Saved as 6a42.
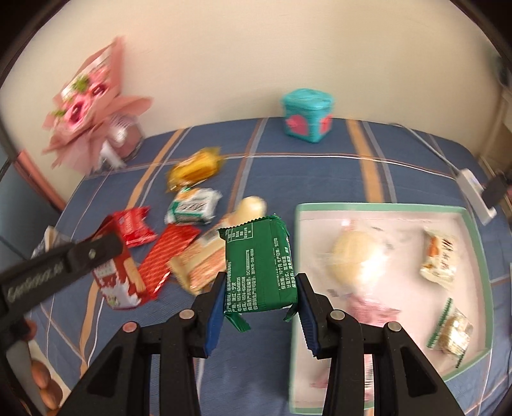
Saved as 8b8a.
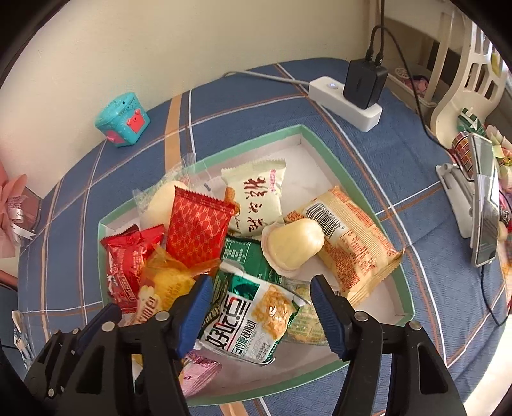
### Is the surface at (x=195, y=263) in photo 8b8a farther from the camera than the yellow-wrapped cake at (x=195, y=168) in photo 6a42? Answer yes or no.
No

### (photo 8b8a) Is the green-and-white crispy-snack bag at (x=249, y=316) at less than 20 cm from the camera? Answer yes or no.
Yes

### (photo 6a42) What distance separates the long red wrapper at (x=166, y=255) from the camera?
Around 25.0 cm

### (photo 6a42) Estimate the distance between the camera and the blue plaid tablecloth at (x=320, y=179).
Around 28.4 cm

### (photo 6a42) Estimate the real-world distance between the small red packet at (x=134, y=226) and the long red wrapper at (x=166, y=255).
Around 7.6 cm

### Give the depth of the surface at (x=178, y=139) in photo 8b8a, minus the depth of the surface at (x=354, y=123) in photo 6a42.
-10.4 cm

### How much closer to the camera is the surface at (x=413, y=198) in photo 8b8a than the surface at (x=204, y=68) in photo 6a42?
14.3 cm

